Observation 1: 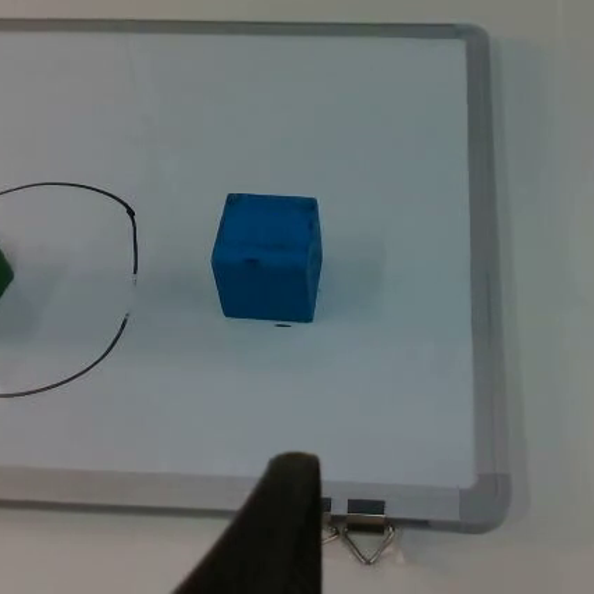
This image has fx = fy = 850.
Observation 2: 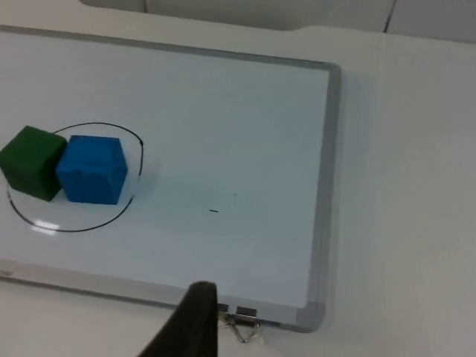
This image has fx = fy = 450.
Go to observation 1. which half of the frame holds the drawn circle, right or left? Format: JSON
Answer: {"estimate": "left"}
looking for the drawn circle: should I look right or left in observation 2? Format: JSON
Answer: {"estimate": "left"}
